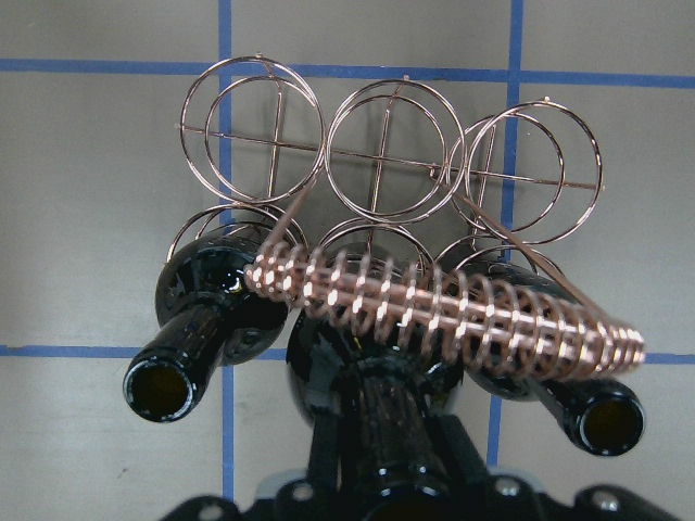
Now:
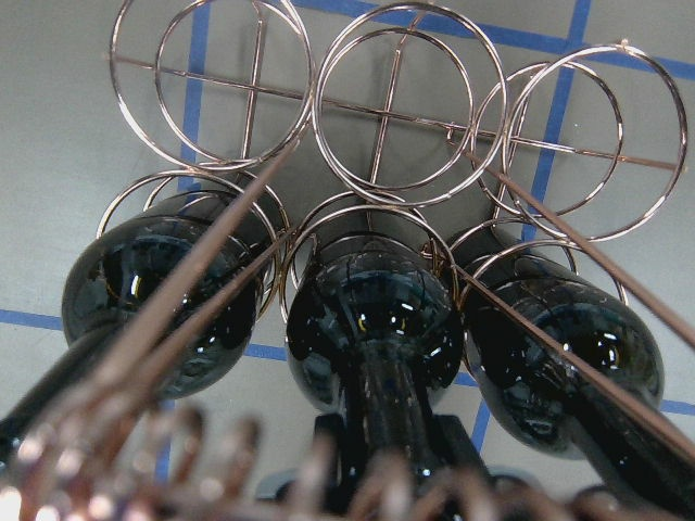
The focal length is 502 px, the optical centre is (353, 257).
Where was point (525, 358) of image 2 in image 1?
moved
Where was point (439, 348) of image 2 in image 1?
moved
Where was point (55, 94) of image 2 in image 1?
[119, 167]
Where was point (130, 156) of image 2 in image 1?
[180, 207]
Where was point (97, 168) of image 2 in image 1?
[155, 220]
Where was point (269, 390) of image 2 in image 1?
hidden
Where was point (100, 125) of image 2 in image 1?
[155, 186]
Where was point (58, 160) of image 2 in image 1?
[124, 217]
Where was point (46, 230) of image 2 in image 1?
[118, 275]
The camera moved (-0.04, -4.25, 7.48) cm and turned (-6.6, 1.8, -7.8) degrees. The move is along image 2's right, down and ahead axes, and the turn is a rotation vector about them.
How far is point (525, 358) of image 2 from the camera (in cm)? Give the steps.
Same point in image 1: it moved, so can't triangulate
Estimated depth ≈ 19.6 cm
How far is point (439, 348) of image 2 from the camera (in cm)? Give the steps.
Same point in image 1: it moved, so can't triangulate
Estimated depth ≈ 17.2 cm
